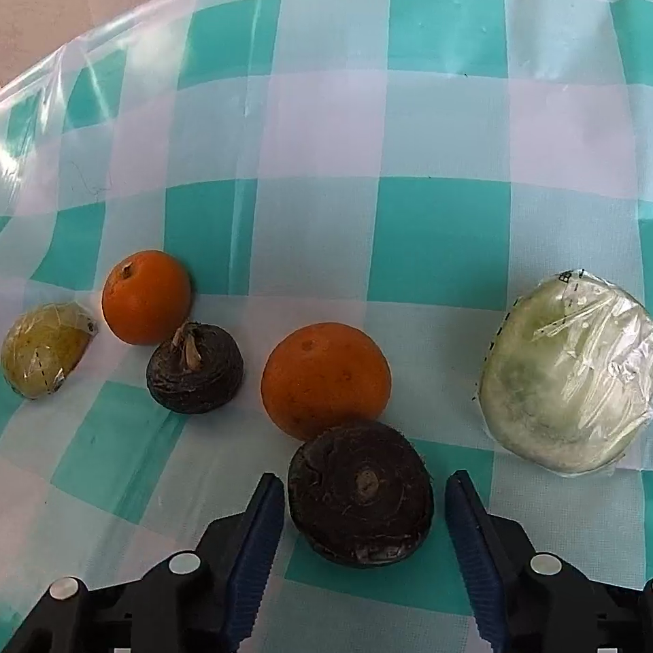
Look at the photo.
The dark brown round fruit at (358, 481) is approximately 4 cm in width.
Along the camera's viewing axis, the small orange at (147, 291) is 16 cm out.
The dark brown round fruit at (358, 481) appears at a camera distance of 11 cm.
